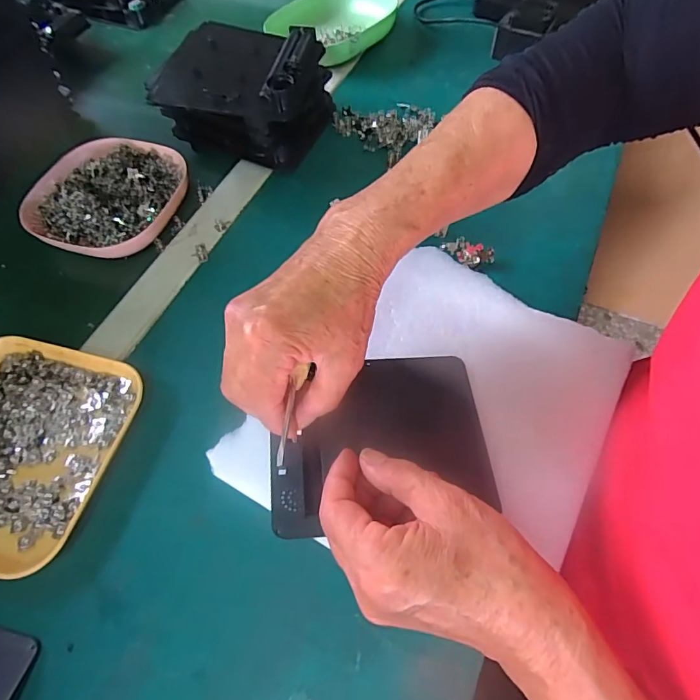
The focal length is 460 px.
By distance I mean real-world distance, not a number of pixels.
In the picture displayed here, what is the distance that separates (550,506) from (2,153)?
1.894 feet

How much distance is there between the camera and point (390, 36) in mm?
541

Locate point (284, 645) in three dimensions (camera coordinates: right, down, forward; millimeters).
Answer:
(-37, 165, 252)

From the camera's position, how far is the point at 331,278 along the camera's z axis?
0.240m

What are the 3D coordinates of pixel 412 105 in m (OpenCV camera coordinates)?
(0.064, -0.252, 0.479)

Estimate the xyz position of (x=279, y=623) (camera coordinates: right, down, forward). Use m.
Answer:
(-0.041, 0.156, 0.259)

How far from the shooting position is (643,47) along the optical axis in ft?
0.797

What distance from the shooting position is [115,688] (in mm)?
244

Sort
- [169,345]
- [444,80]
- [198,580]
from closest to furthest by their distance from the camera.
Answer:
[198,580]
[169,345]
[444,80]

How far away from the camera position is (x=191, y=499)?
29.7 centimetres

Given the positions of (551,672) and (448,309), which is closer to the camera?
(551,672)

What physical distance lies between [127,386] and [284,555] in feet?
0.535

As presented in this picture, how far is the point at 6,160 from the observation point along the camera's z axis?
457 millimetres

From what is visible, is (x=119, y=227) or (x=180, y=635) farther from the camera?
(x=119, y=227)

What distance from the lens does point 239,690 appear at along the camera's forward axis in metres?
0.242

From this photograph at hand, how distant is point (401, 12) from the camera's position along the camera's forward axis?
576mm

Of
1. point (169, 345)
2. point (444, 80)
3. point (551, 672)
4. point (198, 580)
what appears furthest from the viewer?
point (444, 80)

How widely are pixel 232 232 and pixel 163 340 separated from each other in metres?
0.120

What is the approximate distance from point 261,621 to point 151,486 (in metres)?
0.110

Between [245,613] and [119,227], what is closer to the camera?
[245,613]

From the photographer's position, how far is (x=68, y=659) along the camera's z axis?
250 millimetres

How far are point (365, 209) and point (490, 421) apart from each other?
16.4 centimetres

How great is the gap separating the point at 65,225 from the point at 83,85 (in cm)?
23.5
